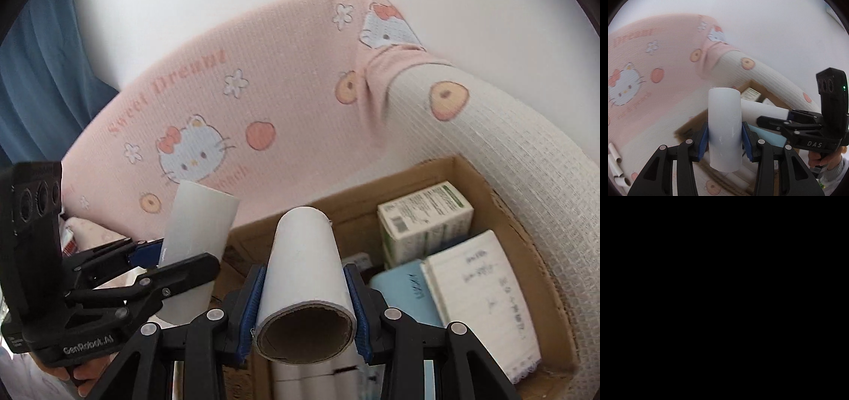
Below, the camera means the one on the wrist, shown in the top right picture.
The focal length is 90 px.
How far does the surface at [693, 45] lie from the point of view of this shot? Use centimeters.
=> 38.5 centimeters, roughly.
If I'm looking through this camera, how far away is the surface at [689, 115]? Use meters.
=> Approximately 0.397 meters.
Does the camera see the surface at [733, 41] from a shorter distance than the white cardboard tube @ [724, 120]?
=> no
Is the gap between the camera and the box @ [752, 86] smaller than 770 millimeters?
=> yes
